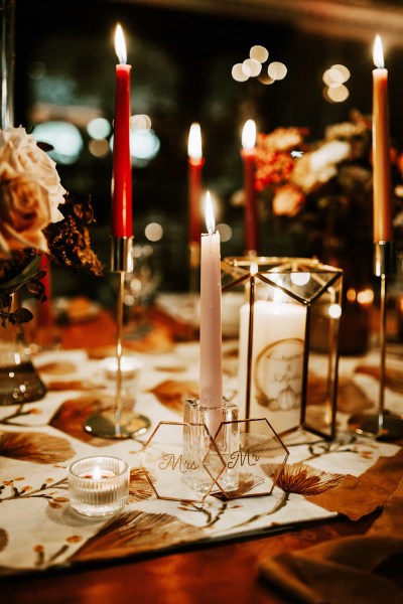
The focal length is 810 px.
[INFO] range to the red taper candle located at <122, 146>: 940 millimetres
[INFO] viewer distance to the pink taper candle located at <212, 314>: 835 millimetres
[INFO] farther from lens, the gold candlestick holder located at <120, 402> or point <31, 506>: the gold candlestick holder located at <120, 402>
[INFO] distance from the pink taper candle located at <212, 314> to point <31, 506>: 268 millimetres
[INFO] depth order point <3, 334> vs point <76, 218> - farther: point <3, 334>
